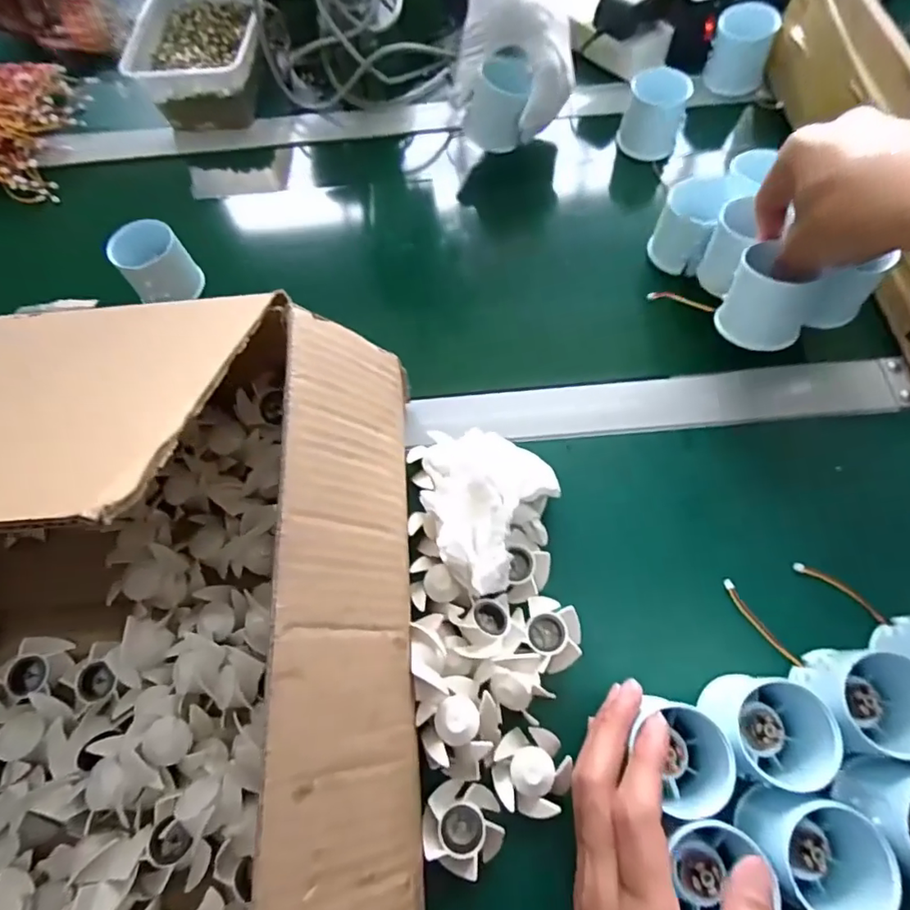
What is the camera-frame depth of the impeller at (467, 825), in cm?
30.2
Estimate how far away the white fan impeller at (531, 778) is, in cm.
31.1
